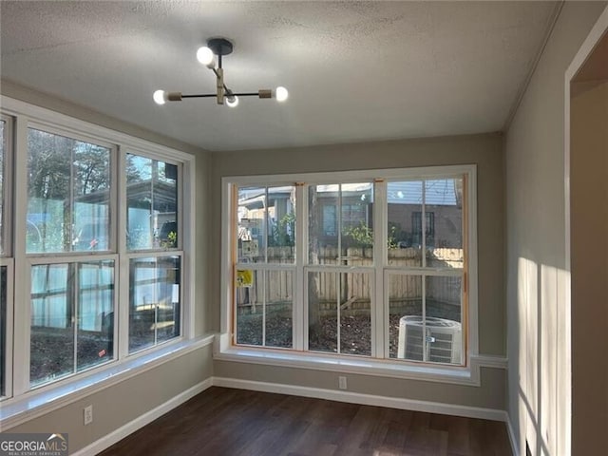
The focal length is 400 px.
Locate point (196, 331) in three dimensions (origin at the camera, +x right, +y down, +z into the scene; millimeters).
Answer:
(-1101, 1052, 4086)

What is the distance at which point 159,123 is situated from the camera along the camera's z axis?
3254 mm

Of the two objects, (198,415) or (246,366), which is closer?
(198,415)

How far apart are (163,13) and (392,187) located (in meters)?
2.66

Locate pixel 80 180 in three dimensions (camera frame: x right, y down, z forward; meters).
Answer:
(-1.64, -0.35, 2.94)

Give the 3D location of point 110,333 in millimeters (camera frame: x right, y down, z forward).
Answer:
(-1524, 835, 3154)

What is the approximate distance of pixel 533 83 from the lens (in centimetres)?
213

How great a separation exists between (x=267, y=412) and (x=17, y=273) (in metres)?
2.25

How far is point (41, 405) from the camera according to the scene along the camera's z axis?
2.42 meters

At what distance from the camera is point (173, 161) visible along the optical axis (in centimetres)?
388

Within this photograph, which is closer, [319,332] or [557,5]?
[557,5]

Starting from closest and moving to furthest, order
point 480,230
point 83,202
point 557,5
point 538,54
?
point 557,5
point 538,54
point 83,202
point 480,230

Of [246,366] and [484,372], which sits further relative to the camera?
[246,366]

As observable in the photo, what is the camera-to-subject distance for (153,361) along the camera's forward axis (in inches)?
131

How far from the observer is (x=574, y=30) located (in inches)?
55.0

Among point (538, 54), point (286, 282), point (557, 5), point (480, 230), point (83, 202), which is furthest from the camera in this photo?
point (286, 282)

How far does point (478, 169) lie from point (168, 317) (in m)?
3.15

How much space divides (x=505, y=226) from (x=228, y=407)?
2.91m

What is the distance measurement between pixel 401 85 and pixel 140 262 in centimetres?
256

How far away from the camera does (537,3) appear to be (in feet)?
5.06

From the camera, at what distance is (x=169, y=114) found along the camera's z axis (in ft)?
9.85

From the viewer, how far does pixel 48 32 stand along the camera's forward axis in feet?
5.89

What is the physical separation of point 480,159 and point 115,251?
10.4 ft
